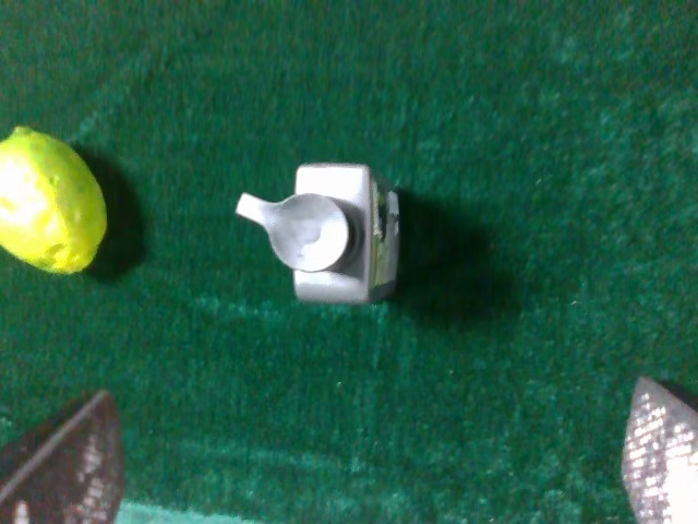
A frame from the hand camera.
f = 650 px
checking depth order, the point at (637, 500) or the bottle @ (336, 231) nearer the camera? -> The point at (637, 500)
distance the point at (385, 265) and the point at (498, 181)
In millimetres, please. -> 95 mm
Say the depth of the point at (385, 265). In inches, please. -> 12.9 in
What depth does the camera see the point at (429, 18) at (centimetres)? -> 38.3 cm
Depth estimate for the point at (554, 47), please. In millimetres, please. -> 370 mm
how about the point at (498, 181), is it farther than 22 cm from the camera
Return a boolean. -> True
